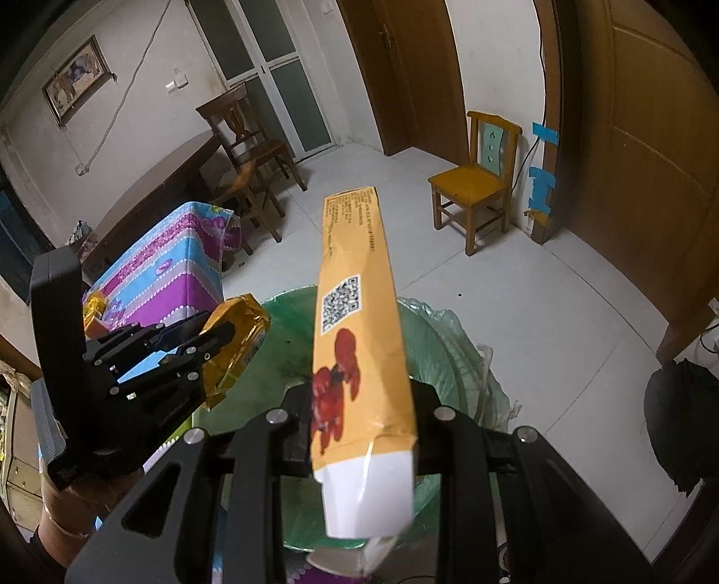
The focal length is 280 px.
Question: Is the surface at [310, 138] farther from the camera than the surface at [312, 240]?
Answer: Yes.

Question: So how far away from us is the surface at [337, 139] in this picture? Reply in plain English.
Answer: 2.2m or so.

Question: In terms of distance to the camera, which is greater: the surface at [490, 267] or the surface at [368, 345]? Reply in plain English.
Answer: The surface at [490, 267] is the more distant one.

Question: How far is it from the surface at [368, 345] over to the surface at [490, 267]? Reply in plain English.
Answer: About 1.1m, straight-line.

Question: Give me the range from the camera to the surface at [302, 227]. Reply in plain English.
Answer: 1.5m, roughly.

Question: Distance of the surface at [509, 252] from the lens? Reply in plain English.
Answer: Depth: 1.0m.

